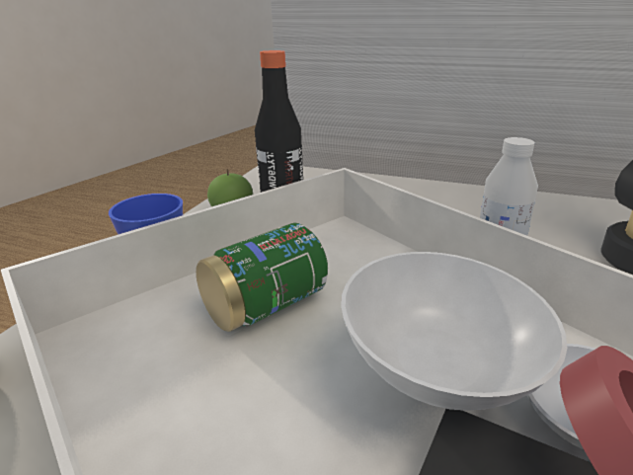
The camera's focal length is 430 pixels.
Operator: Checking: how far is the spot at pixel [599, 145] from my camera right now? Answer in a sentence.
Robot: From the viewpoint of this photo, the spot at pixel [599, 145] is 72.7 centimetres away.
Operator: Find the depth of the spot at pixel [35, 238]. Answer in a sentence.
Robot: The depth of the spot at pixel [35, 238] is 246.6 centimetres.
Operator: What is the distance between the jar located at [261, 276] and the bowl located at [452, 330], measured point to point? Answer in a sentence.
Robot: A string stretched from the jar located at [261, 276] to the bowl located at [452, 330] would measure 17.2 centimetres.
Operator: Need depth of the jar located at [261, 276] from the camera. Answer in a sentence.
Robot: Relative to the camera, the jar located at [261, 276] sits at a depth of 38.7 centimetres.
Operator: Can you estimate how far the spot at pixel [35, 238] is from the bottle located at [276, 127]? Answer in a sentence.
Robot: The Euclidean distance from the bottle located at [276, 127] to the spot at pixel [35, 238] measures 245.6 centimetres.
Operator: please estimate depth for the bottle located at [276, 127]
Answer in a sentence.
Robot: In camera coordinates, the bottle located at [276, 127] has a depth of 52.8 centimetres.
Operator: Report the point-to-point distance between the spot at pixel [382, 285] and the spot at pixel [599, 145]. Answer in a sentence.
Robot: Taking depth into account, the spot at pixel [382, 285] and the spot at pixel [599, 145] are 60.7 centimetres apart.
